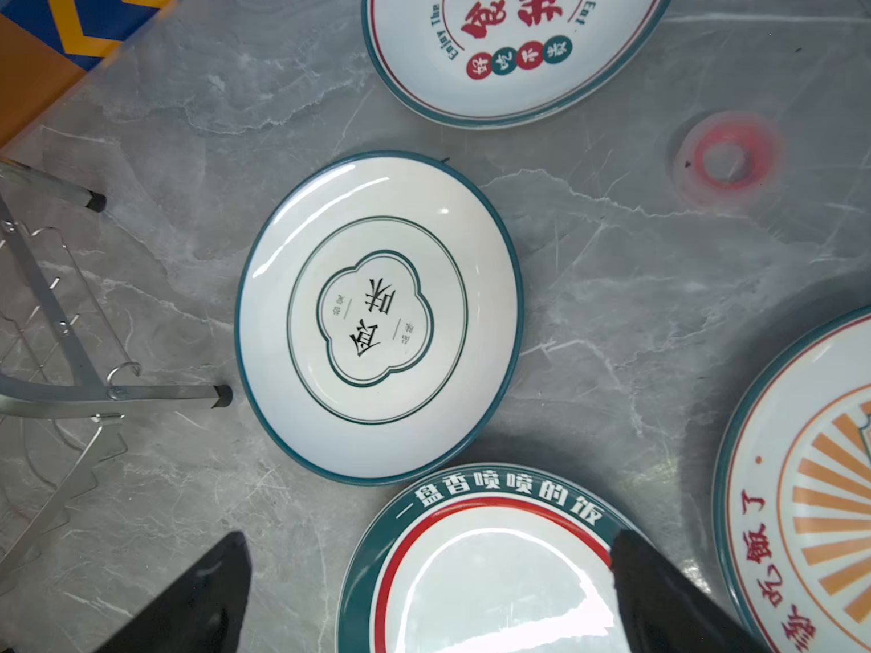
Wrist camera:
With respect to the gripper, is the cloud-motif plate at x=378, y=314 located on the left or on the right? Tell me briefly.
Looks like left.

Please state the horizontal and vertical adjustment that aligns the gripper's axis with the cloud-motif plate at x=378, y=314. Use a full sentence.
The gripper should go 1.3 inches to the left and 0.8 inches down.

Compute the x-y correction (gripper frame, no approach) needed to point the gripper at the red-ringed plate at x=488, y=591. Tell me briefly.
You'd move 1.5 inches to the right and 5.8 inches down.

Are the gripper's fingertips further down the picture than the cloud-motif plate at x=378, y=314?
Yes.

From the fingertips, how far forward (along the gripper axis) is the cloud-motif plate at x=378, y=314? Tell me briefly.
7.0 inches in the pointing direction.

